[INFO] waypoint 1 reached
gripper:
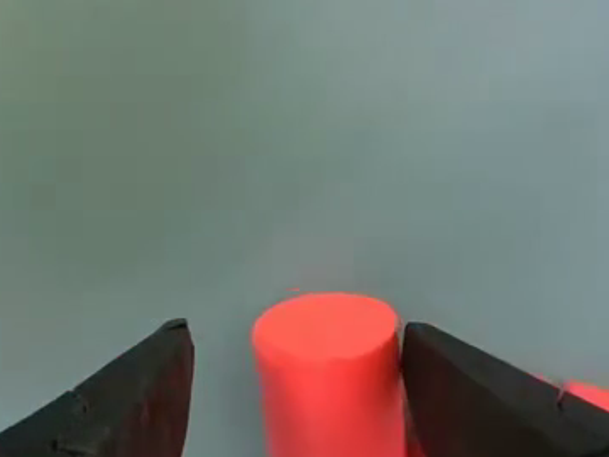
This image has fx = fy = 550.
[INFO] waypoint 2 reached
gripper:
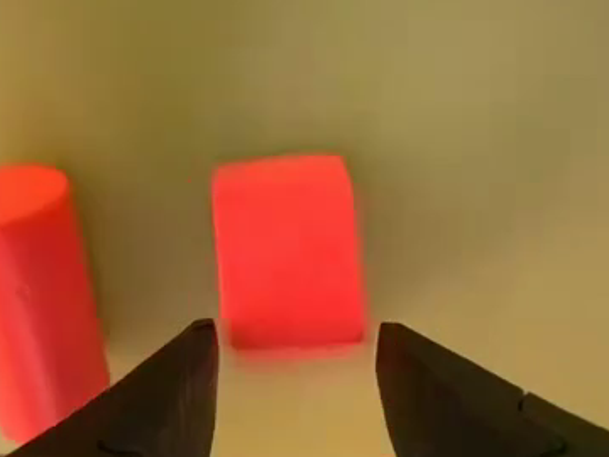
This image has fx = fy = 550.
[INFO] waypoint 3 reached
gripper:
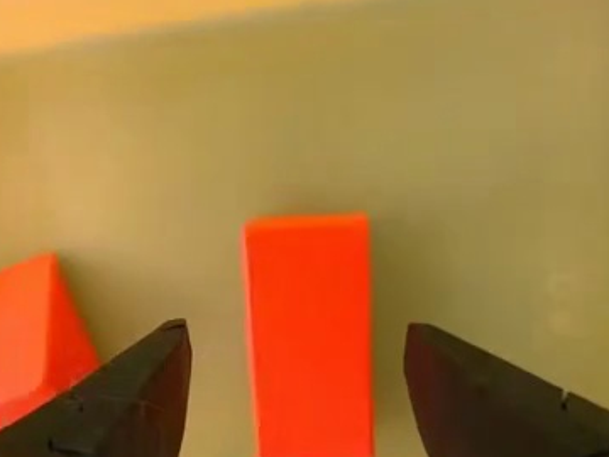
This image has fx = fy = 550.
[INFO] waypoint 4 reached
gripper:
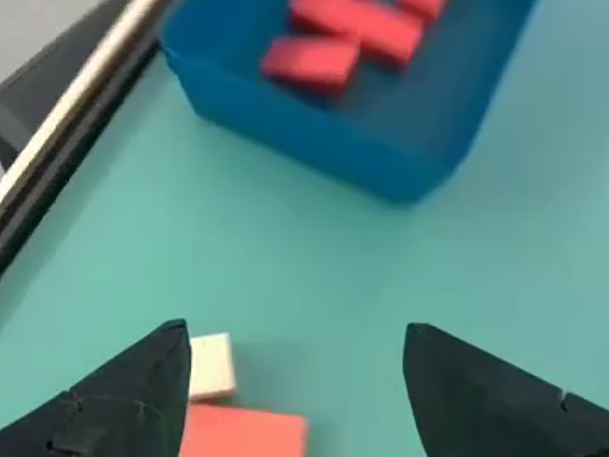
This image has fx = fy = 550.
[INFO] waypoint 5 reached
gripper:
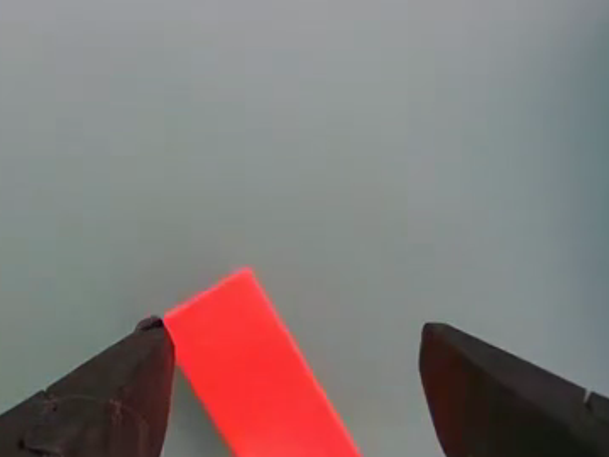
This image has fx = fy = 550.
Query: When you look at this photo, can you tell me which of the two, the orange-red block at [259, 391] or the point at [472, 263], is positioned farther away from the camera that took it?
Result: point at [472, 263]
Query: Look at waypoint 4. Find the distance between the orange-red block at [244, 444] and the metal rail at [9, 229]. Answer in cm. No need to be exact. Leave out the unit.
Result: 19
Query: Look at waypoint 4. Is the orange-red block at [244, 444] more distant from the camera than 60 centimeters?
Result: no
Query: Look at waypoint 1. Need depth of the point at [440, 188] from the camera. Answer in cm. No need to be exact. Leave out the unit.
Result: 13
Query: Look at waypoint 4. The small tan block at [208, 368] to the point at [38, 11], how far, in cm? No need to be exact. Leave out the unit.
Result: 155
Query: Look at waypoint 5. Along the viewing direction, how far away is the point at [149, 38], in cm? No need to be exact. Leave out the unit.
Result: 16
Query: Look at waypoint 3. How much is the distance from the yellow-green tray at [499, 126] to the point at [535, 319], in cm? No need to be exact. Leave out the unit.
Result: 5
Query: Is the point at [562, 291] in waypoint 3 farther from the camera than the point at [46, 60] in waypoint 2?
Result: yes
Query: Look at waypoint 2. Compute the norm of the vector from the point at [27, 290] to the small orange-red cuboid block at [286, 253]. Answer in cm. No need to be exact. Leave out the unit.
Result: 5
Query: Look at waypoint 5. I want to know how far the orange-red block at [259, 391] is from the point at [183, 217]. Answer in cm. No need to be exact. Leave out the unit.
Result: 5
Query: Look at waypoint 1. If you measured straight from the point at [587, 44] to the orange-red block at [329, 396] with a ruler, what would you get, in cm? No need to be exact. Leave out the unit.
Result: 9
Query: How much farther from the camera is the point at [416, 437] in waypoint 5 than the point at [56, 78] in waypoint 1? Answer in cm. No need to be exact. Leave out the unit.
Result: 6
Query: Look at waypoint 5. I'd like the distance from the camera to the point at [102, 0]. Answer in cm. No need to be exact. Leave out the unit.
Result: 16
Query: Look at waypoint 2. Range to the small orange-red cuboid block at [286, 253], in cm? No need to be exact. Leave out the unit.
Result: 10
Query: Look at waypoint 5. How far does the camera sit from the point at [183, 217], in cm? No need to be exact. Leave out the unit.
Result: 16
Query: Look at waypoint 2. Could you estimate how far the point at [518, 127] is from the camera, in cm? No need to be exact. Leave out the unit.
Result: 12
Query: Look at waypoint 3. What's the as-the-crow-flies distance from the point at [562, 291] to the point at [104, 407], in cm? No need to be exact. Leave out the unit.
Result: 11
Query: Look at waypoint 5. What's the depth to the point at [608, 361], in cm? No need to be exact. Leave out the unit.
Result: 19
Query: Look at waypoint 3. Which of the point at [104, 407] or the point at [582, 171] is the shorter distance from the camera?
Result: point at [104, 407]
